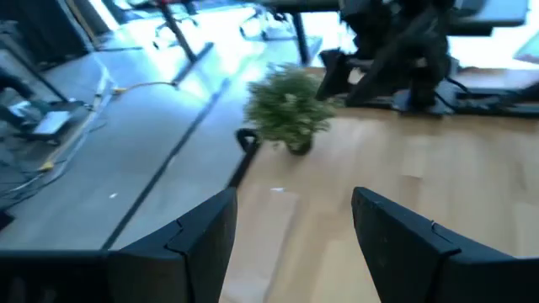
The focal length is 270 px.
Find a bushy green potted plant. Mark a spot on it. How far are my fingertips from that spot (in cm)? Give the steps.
Where the fingertips would meet: pixel (297, 201), depth ~ 11.0 cm
Bushy green potted plant: pixel (287, 106), depth ~ 51.2 cm
Forward = object depth - fingertip depth = 51.2 - 11.0 = 40.2 cm
Right of the fingertips ~ 1.9 cm
Down from the fingertips ~ -10.8 cm
Straight-line distance = sqrt(forward**2 + right**2 + down**2) = sqrt(40.2**2 + 1.9**2 + (-10.8)**2) = 41.7 cm
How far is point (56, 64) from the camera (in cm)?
369.3
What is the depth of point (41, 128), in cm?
266.2
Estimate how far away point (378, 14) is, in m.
0.350
